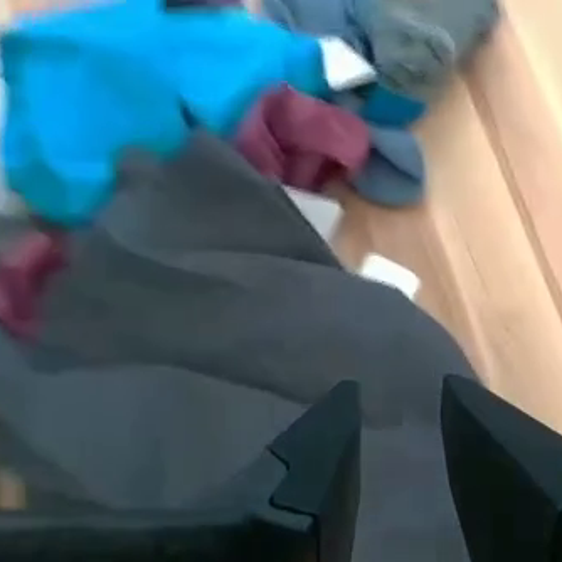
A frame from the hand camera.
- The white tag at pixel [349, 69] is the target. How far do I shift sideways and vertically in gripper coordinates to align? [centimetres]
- Left 1.7 cm / up 7.9 cm.
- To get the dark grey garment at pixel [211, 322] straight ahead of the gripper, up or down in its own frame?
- Down.
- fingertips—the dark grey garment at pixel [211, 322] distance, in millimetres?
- Approx. 170 mm.
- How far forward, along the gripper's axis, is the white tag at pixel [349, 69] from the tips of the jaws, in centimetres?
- Approx. 26.7 cm.
